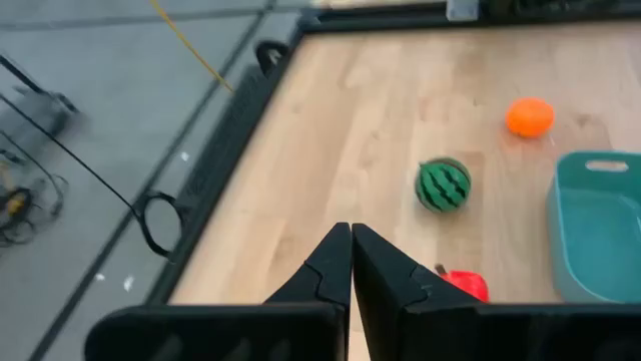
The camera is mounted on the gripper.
To be in line with the shallow teal-blue plastic tub at (595, 190), the fingertips should slide 28.8 cm right.
The depth at the shallow teal-blue plastic tub at (595, 190) is 35.2 cm.
